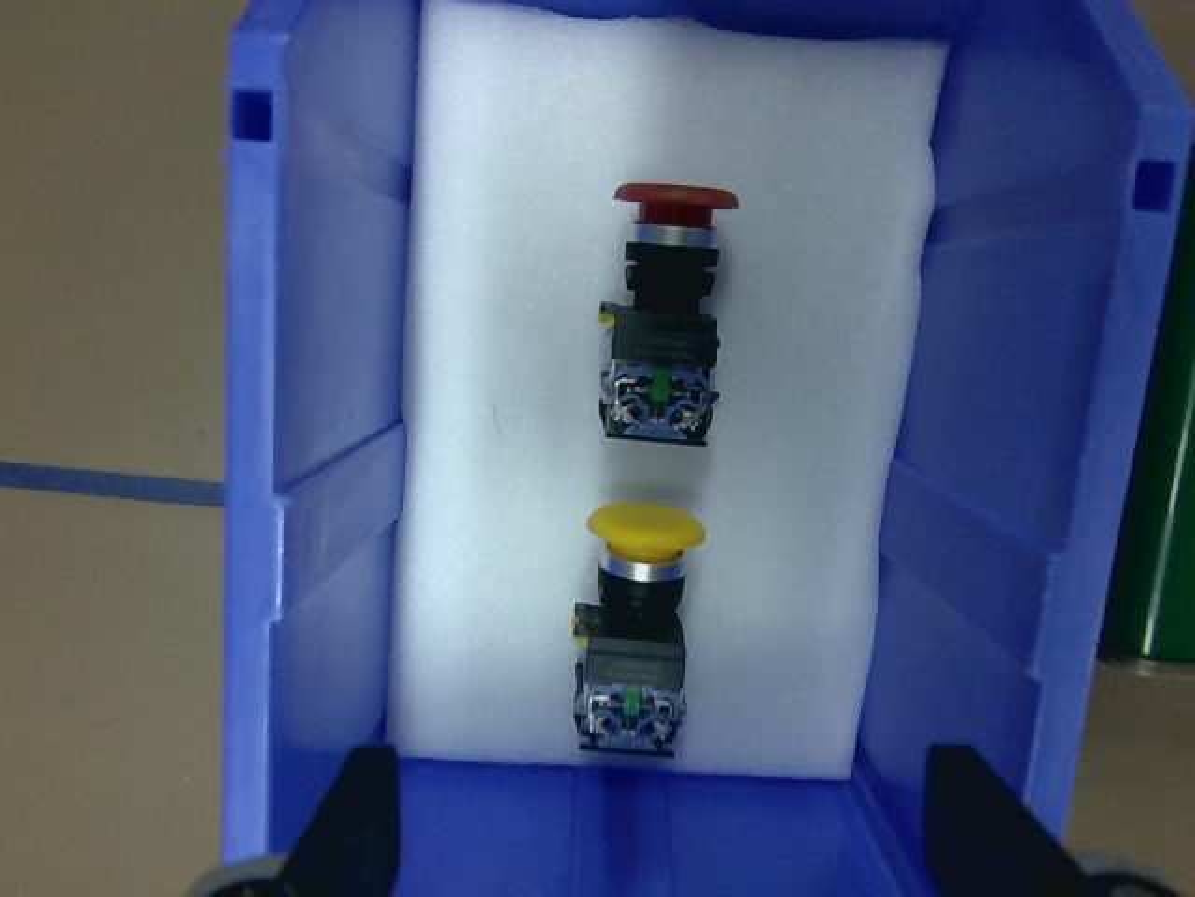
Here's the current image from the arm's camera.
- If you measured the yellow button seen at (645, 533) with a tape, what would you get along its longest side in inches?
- 1.5 in
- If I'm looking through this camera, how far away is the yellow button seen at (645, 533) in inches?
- 11.0 in
